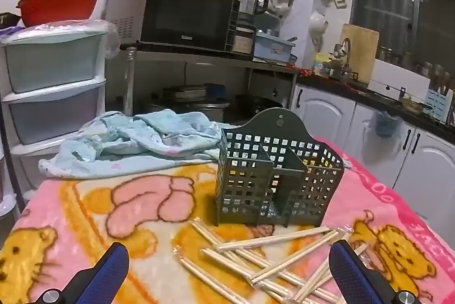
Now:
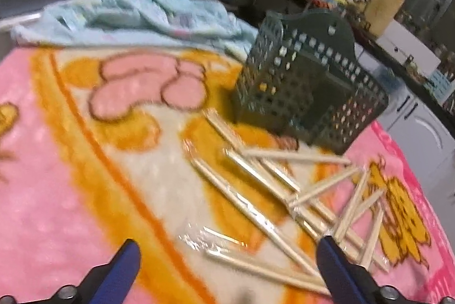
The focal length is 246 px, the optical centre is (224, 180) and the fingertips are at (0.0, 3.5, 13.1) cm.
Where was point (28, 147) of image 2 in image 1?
[67, 257]
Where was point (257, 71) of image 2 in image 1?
[221, 182]
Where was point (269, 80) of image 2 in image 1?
[231, 187]
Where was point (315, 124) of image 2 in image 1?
[283, 209]
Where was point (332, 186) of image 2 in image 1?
[304, 256]
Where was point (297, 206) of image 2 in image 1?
[262, 280]
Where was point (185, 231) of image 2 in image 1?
out of view
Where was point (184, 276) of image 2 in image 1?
out of view
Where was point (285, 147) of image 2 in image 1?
[260, 234]
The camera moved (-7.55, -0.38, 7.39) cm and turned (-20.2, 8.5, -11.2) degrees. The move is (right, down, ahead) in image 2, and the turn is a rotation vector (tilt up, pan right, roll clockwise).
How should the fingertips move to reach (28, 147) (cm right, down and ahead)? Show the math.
In image 1: (67, 257)
Lens distortion: significant, but it mostly cancels in the depth
Without the rotation = (67, 257) rotated by (20.2, -8.5, 11.2) degrees = (10, 134)
Shift in x = 10 - 28 = -18 px
Pixels from centre = 10 - 224 = -214 px
Depth = (focal length * move right - pixels from centre * move ahead) / shift = (246 * (-7.55) - (-214) * 7.39) / (-18) = (-1857.3 - (-1581.46)) / (-18) = -275.84 / (-18) = 15.3 cm
Right of the camera ~ -16.2 cm
Down from the camera ~ -2.7 cm
Offset = (right, down, depth) - fingertips = (-16.2, -2.7, 15.3) - (0.0, 3.5, 13.1) = (-16.2, -6.2, 2.2) cm
If I closed now, would that point be between the fingertips? no
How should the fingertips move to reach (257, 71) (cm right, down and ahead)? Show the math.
In image 1: (221, 182)
Lens distortion: small
Without the rotation = (221, 182) rotated by (20.2, -8.5, 11.2) degrees = (191, 87)
Shift in x = 191 - 257 = -66 px
Pixels from centre = 191 - 224 = -33 px
Depth = (focal length * move right - pixels from centre * move ahead) / shift = (246 * (-7.55) - (-33) * 7.39) / (-66) = (-1857.3 - (-243.87)) / (-66) = -1613.43 / (-66) = 24.4 cm
Right of the camera ~ 3.6 cm
Down from the camera ~ -11.7 cm
Offset = (right, down, depth) - fingertips = (3.6, -11.7, 24.4) - (0.0, 3.5, 13.1) = (3.6, -15.2, 11.3) cm
If I closed now, would that point be between the fingertips? no
